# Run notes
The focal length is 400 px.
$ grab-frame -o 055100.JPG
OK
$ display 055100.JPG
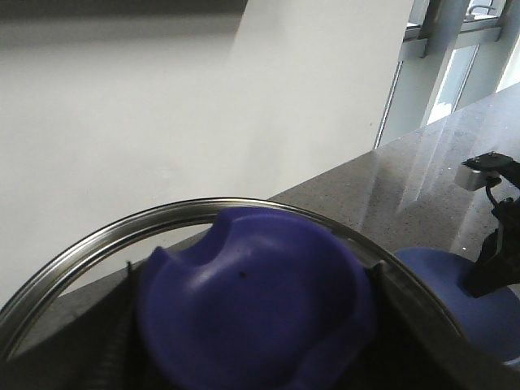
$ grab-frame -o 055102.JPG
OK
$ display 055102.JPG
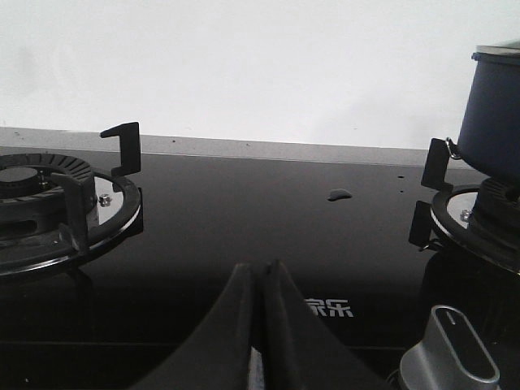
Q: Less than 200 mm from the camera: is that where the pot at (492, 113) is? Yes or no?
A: no
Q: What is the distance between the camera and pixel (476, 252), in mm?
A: That's 313 mm.
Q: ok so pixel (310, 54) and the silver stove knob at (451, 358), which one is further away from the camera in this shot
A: Pixel (310, 54) is farther.
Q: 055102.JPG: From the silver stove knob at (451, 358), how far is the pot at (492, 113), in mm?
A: The distance is about 191 mm.
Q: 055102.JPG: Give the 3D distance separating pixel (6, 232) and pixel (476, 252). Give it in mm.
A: It's about 346 mm.
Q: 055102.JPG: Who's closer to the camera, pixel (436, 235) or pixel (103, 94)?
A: It looks like pixel (436, 235) is nearer.
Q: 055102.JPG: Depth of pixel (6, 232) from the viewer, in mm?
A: Approximately 282 mm.
